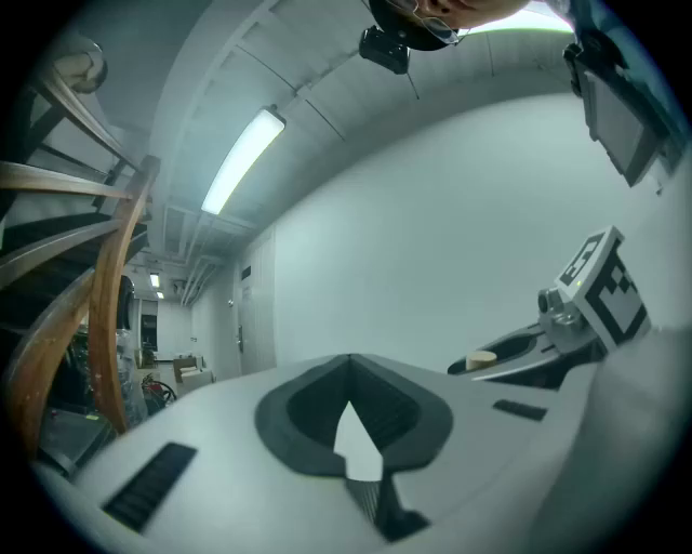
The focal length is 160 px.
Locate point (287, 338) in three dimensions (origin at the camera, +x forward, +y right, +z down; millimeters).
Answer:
(1027, -401, 433)

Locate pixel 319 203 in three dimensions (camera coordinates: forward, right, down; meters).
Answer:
(1.058, -0.184, -0.481)

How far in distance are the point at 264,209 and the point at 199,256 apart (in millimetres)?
1218

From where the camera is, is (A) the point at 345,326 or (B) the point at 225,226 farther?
(B) the point at 225,226

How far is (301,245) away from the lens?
3.587 feet

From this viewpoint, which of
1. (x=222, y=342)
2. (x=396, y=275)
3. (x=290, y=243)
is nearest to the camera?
(x=396, y=275)

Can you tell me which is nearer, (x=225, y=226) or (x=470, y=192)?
(x=470, y=192)

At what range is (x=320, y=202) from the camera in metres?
1.056

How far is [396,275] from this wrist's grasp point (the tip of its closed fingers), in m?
0.632

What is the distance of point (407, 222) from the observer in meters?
0.711

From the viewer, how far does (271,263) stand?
126.4 cm

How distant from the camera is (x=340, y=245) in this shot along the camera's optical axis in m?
0.903

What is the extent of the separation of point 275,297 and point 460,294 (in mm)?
1157

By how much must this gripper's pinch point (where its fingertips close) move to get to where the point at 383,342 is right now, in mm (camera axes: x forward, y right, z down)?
(575, 156, 251)

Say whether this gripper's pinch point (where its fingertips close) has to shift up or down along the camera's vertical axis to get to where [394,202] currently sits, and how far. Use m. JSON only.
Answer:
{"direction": "up", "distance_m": 0.410}

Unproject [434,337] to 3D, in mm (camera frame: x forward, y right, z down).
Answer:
(575, 345, 248)

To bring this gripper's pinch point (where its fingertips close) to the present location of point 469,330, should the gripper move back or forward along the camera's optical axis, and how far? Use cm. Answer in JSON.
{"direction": "forward", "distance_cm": 39.9}

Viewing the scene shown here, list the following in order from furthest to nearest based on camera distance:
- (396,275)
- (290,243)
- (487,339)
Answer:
1. (290,243)
2. (396,275)
3. (487,339)

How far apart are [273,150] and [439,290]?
4.753 ft

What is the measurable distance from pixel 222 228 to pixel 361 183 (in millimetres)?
1530

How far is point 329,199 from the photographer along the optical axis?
39.94 inches

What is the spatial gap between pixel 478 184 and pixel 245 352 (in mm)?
2077

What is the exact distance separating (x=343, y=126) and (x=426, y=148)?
660 millimetres

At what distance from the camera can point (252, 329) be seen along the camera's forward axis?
51.38 inches

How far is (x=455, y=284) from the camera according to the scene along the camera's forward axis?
568 millimetres

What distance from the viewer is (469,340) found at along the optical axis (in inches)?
19.74

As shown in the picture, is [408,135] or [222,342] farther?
[222,342]
